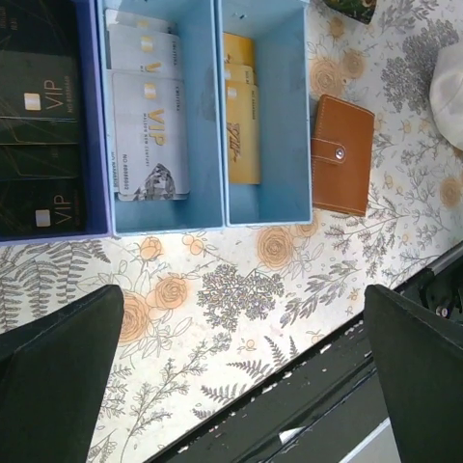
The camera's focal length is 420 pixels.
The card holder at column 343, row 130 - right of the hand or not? Yep.
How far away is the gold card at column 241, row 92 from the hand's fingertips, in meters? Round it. Approximately 0.24 m.
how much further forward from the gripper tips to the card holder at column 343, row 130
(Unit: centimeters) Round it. Approximately 25 cm.
